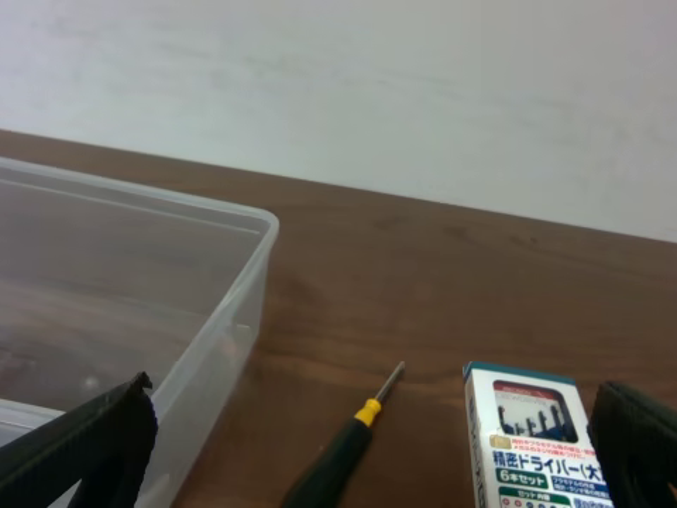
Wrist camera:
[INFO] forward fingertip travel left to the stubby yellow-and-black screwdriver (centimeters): 13.2
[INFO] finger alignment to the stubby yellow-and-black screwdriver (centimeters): 1.1 to the left, 14.6 down
